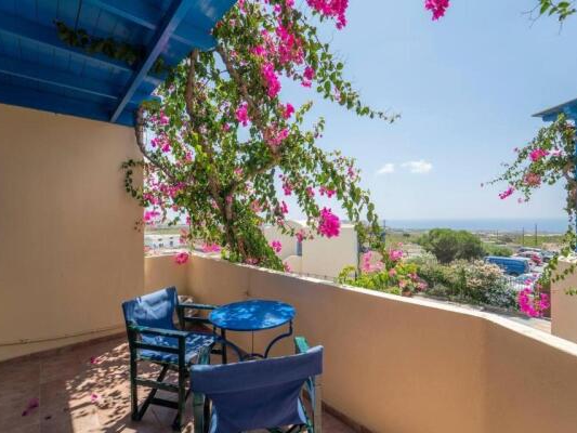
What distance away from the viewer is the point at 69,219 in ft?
12.7

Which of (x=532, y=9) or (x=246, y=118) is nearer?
(x=532, y=9)

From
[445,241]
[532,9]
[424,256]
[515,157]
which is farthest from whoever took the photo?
[445,241]

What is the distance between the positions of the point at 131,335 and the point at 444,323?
224 cm

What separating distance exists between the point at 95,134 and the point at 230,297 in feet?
9.25

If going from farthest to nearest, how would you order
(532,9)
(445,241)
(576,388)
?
(445,241) → (532,9) → (576,388)

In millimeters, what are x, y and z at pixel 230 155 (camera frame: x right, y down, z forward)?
(-718, -760, 3714)

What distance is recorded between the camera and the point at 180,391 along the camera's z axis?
2.26 metres

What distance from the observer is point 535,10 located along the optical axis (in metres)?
1.58

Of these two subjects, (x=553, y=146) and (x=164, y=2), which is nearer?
(x=164, y=2)

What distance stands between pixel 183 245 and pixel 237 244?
56.7 inches

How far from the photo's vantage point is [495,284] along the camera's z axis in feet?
41.6

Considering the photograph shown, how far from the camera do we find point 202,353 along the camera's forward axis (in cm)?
209

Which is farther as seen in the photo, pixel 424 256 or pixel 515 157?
pixel 424 256

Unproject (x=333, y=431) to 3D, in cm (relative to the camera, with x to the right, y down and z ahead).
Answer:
(34, 159, 219)

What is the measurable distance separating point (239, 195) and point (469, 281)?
13652 mm

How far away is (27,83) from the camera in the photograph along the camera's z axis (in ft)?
11.5

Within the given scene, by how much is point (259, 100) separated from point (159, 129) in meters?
1.79

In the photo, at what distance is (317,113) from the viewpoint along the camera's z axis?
336 centimetres

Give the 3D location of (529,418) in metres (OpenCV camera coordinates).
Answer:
(1.13, 0.95, 1.35)

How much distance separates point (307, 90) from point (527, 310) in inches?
161

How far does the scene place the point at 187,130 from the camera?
376cm

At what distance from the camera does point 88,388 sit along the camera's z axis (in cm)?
290
